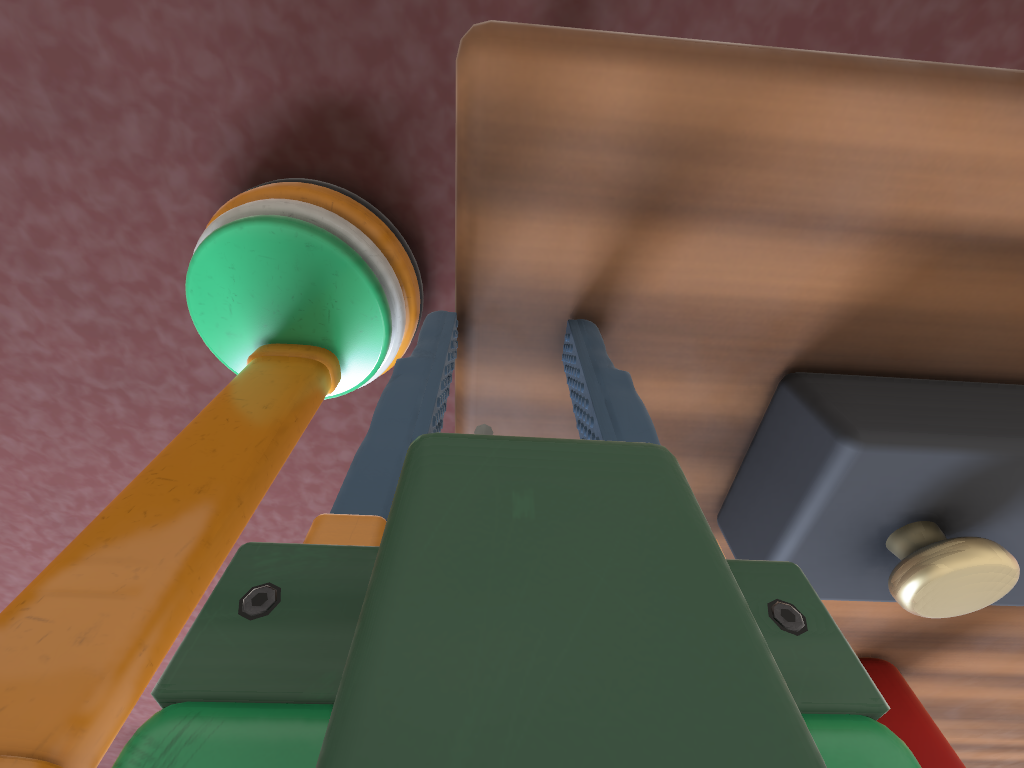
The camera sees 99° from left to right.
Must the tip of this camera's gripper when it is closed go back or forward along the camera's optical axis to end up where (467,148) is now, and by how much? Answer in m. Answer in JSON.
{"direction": "back", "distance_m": 0.032}

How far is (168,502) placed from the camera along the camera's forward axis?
499 millimetres

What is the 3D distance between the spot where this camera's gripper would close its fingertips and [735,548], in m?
0.141

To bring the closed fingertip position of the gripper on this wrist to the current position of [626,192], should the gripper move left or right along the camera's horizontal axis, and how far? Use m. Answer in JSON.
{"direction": "right", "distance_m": 0.037}

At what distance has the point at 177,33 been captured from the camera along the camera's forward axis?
2.391 feet

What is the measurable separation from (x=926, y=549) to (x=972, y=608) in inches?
1.22

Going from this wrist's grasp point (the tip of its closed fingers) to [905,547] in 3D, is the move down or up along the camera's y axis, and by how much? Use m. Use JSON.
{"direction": "down", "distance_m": 0.077}

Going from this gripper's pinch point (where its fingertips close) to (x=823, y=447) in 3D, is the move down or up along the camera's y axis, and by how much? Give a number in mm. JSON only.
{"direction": "down", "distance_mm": 40}

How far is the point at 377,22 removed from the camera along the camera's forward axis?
28.51 inches

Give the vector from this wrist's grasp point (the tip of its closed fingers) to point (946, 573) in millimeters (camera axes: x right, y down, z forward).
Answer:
(138, 79, -27)

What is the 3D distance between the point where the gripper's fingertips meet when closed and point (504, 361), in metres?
0.012

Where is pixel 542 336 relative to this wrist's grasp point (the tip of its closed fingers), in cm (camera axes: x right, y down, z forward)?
(1.2, 0.0, 0.0)

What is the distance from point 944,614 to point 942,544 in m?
0.030

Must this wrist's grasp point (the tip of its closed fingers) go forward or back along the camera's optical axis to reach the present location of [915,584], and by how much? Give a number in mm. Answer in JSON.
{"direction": "back", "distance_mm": 23}

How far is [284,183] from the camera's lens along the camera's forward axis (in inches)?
30.77

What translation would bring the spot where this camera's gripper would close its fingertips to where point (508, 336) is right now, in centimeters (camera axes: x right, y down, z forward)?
(-0.1, 0.0, 0.0)

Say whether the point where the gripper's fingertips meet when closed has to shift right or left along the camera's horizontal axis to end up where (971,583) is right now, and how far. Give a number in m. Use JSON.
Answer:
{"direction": "right", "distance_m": 0.149}

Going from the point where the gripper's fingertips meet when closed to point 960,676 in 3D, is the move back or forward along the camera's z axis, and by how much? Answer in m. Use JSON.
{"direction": "forward", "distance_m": 0.149}

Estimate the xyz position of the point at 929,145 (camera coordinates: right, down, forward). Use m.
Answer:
(0.128, -0.073, 0.135)

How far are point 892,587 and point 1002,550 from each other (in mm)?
32
